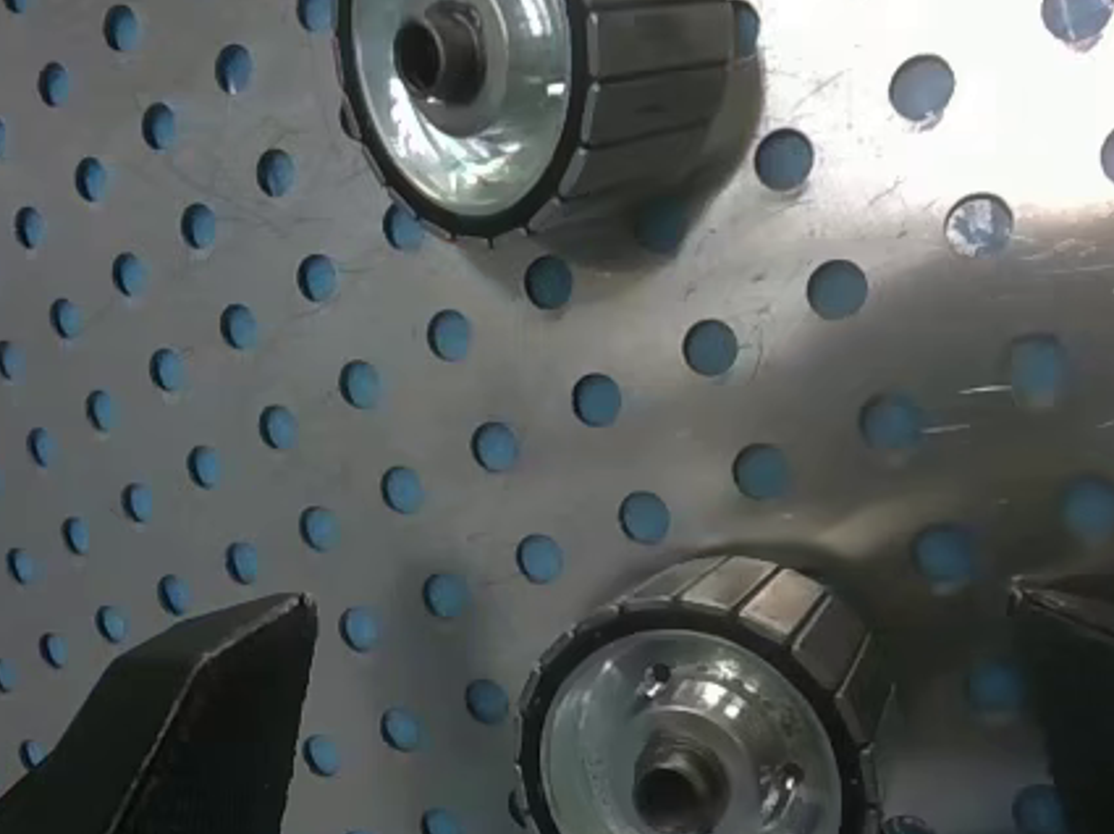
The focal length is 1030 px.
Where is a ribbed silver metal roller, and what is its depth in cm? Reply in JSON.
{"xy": [530, 48], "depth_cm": 9.5}
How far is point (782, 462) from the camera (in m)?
0.116
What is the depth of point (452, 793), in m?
0.145
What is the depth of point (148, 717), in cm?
7.2
